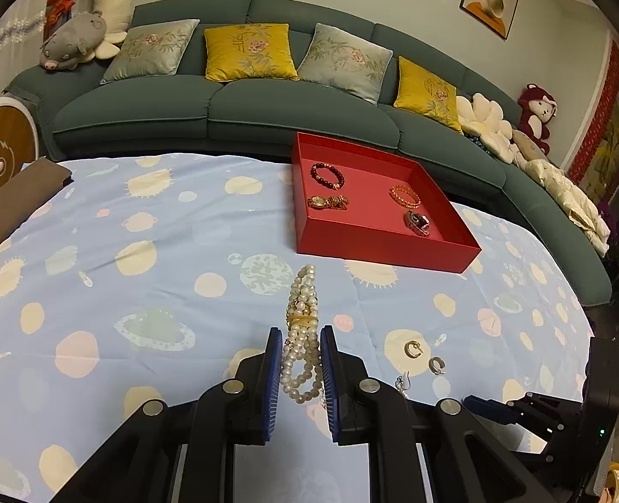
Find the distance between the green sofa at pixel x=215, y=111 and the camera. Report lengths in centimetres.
Close to 76.1 cm.
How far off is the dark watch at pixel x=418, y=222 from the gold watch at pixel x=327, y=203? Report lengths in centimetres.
Estimated: 14.3 cm.
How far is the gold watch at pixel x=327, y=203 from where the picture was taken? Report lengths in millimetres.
It's roughly 349 mm from the lens.
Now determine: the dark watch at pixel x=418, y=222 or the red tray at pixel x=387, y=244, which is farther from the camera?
The dark watch is deeper.
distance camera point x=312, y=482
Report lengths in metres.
Somewhere near 0.130 m.
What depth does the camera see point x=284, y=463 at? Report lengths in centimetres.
13.7 cm, roughly.
